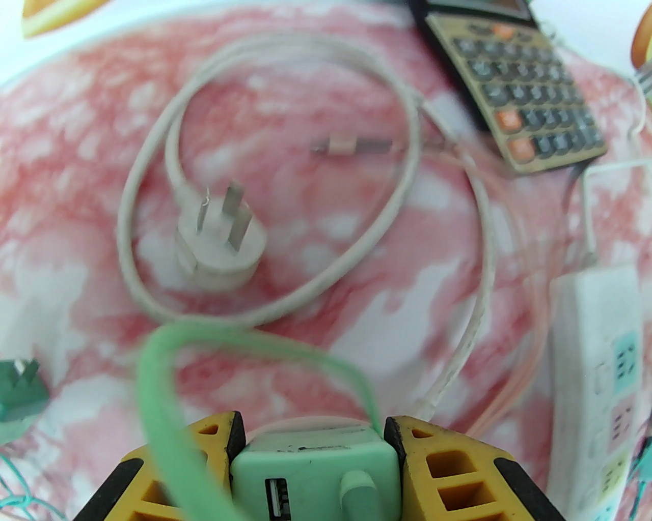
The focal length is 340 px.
The surface at (479, 67) sits deeper in the scene than the green plug located at (305, 470), by 10.4cm.
The camera sees the surface at (466, 444) at a depth of 6.7cm.
Looking at the surface at (328, 74) and the surface at (275, 345), what sits nearer the lens is the surface at (275, 345).
Along the optical axis, the surface at (331, 38) is offset behind the surface at (189, 336) by 4.4cm.
From where the picture was taken, the surface at (199, 322) is about 14.1cm away.
